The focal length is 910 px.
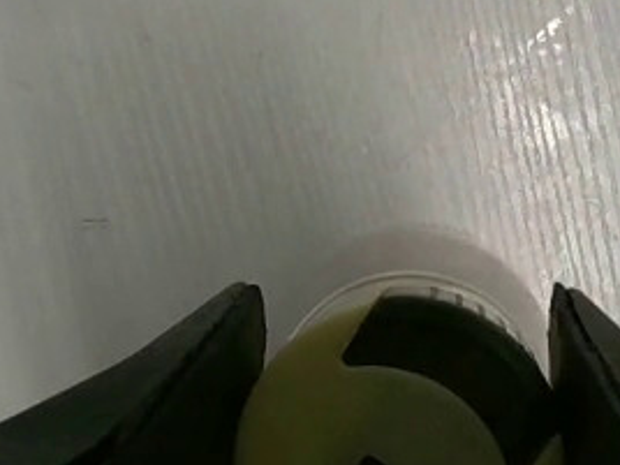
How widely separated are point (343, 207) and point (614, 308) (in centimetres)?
7.4

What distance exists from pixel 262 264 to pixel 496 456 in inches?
4.86

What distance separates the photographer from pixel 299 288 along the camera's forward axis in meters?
0.235

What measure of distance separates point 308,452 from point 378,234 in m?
0.114

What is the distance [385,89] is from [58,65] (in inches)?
3.28

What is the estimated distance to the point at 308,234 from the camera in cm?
23.4

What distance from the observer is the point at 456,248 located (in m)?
0.230

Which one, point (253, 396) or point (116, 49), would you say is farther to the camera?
point (116, 49)

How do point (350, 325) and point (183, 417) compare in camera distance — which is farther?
point (350, 325)

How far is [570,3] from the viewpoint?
0.225 meters

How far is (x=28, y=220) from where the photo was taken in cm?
24.3

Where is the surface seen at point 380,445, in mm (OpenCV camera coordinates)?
(10, 29, 123)

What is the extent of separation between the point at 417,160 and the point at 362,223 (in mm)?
21

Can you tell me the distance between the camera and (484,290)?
0.228m

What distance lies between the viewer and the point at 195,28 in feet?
0.777

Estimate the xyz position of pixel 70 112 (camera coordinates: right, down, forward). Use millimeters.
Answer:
(-60, -31, 241)

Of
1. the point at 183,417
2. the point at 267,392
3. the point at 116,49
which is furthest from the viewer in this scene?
the point at 116,49

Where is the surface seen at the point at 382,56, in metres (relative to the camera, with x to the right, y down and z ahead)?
(0.019, -0.045, 0.231)

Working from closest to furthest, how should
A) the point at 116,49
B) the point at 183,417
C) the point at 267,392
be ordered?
1. the point at 183,417
2. the point at 267,392
3. the point at 116,49

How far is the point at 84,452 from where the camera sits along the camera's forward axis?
84 mm

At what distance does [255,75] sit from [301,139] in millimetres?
20

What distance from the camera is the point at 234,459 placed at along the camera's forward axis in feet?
0.408

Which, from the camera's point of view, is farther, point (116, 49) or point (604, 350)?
point (116, 49)
